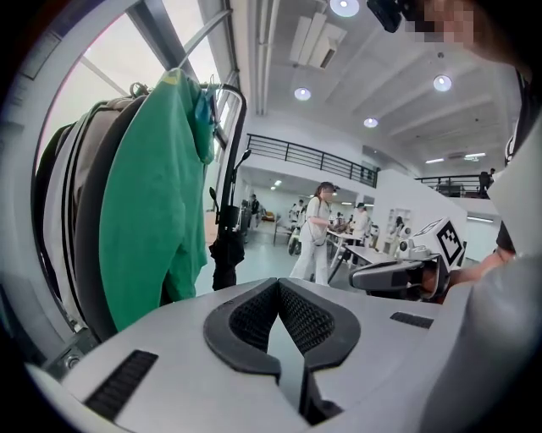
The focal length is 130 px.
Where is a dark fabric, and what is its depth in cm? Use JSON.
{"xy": [226, 250], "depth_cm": 32.3}
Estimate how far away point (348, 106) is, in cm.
368.2
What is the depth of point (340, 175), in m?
4.74
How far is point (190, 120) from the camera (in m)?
0.23
